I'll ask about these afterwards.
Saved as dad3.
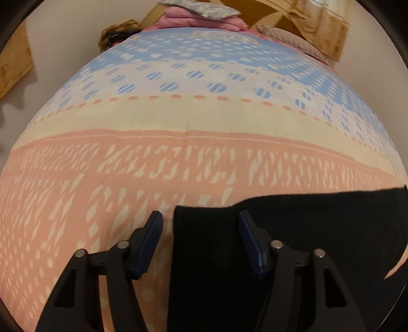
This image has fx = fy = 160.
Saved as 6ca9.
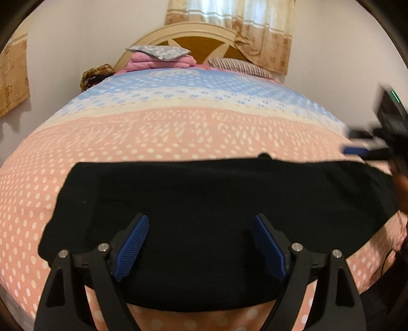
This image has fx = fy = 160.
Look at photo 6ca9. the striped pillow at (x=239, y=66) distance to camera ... 1225 mm
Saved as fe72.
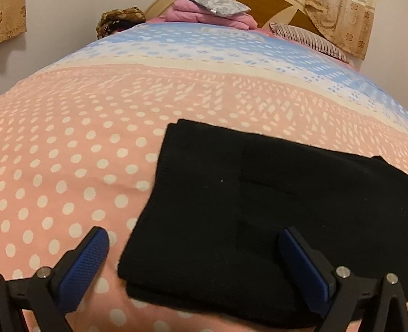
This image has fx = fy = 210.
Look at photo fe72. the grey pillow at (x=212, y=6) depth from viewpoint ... 951 mm
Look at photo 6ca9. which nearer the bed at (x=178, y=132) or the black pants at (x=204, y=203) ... the black pants
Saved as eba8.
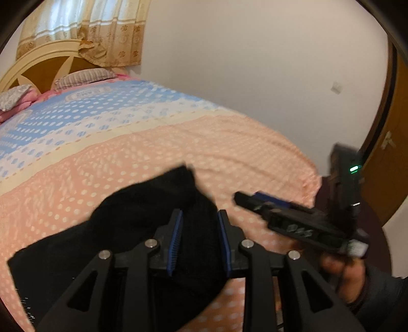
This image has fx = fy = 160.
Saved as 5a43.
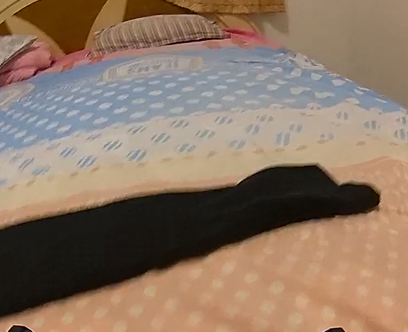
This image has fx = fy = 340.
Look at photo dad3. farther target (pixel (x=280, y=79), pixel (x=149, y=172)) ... pixel (x=280, y=79)
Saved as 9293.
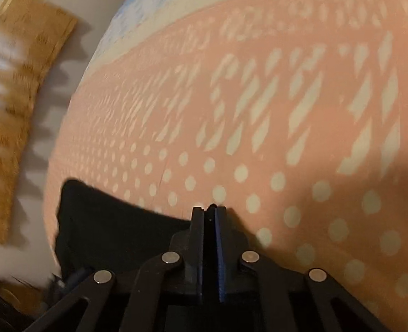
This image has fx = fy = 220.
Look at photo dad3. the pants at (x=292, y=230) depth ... 102 mm
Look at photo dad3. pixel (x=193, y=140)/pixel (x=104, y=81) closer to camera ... pixel (x=193, y=140)
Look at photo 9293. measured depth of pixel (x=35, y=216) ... 1156 mm
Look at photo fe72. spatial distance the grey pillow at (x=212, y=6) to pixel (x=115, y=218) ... 1290 mm
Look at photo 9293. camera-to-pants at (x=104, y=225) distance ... 206 mm
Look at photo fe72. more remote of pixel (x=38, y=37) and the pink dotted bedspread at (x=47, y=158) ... pixel (x=38, y=37)
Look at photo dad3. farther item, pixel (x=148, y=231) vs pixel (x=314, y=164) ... pixel (x=314, y=164)
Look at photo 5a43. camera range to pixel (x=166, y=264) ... 259 mm
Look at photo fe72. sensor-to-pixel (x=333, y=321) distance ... 40 mm
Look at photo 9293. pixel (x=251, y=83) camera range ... 149 mm
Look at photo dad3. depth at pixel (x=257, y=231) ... 82 mm
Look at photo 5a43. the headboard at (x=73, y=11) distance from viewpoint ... 1546 mm
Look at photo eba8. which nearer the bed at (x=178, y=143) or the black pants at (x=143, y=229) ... the black pants
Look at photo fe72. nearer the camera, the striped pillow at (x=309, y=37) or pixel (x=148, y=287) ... pixel (x=148, y=287)
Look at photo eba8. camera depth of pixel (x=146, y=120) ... 462 mm
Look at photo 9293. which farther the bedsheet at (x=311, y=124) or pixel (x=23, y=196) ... pixel (x=23, y=196)
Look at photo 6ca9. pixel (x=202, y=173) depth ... 163 mm
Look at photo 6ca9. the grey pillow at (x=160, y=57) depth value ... 917 mm
